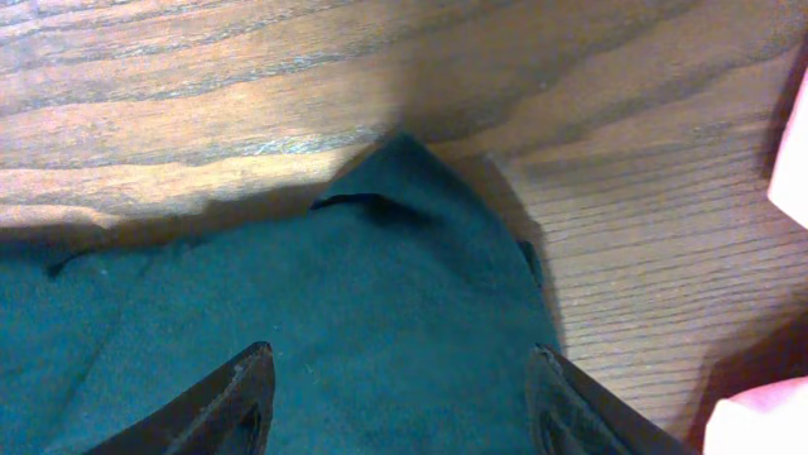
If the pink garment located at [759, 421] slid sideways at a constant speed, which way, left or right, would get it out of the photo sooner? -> right
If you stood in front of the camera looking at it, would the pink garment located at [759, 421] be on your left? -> yes
